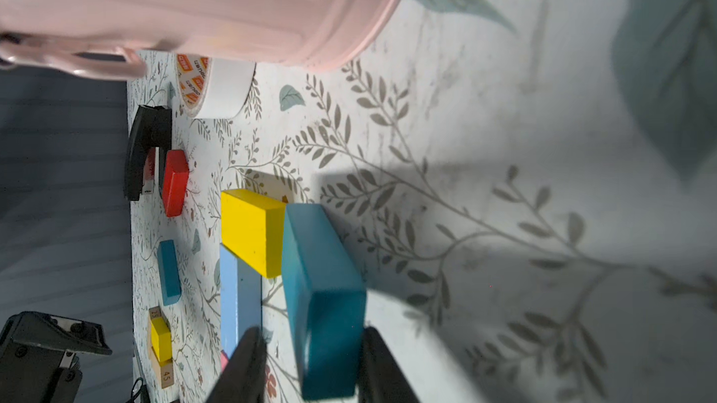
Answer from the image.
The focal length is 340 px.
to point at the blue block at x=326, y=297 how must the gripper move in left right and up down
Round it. Shift it 0 centimetres to the right and 2 centimetres up.
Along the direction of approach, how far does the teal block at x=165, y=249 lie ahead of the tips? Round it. Roughly 23 centimetres ahead of the tips.
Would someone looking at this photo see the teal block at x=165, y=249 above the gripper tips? Yes.
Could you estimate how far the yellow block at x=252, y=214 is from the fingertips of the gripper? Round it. The fingertips are 8 centimetres from the yellow block at x=252, y=214.
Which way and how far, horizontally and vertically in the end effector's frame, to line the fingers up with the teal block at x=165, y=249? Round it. To line the gripper up with the teal block at x=165, y=249 in its own frame, it should move 17 centimetres to the left and 17 centimetres down.
